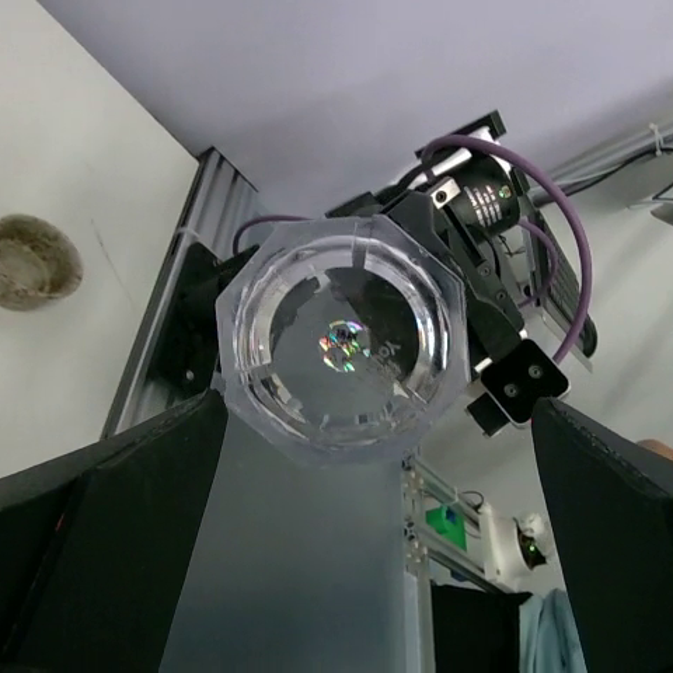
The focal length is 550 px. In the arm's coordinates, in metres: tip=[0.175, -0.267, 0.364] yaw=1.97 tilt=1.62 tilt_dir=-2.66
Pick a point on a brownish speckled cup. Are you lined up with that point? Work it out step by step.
Brownish speckled cup: at (24, 265)
Where the gripper would land, going straight down: (375, 405)
Gap right in the image ≈ -0.034 m
Gap up in the image ≈ 0.268 m
Image right, in the arm's axes = (cos(yaw), sin(yaw)) = (cos(1.97), sin(1.97)) = (-0.389, 0.921)
Image up, in the arm's axes = (-sin(yaw), cos(yaw)) = (-0.921, -0.389)
Move = gap right · image right + gap up · image up = -0.034 · (-0.389, 0.921) + 0.268 · (-0.921, -0.389) = (-0.234, -0.136) m
New position = tip + move = (0.175, -0.267) + (-0.234, -0.136) = (-0.059, -0.403) m
Distance to move = √((-0.234)² + (-0.136)²) = 0.271 m
Lined up (within 0.02 m)? 0.271 ≥ 0.02, so no
